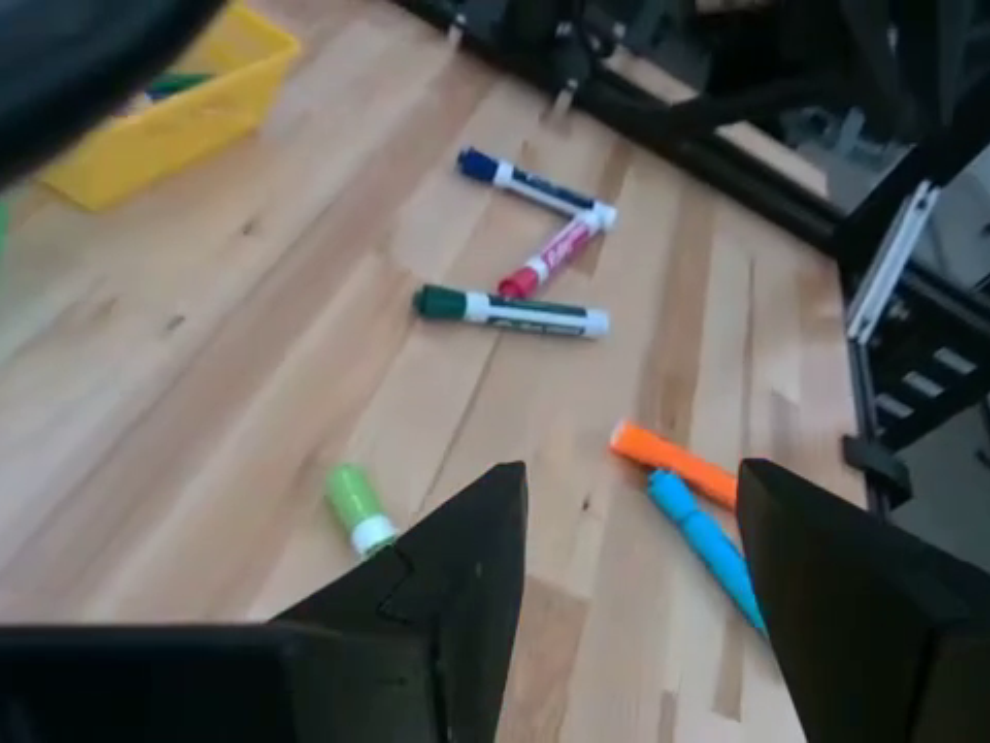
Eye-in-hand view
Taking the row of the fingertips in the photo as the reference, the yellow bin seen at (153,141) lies above it.
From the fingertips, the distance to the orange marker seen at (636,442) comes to 26.5 centimetres.
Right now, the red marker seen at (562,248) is 35.2 centimetres from the gripper tips.
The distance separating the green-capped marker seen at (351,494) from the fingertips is 20.0 centimetres.
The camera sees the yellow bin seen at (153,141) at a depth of 31.7 centimetres.
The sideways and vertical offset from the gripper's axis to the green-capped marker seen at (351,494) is 10.5 centimetres to the left and 8.5 centimetres down.
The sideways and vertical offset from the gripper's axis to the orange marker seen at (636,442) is 2.2 centimetres to the right and 10.6 centimetres down.
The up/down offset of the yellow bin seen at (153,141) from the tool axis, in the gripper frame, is 5.4 centimetres up.
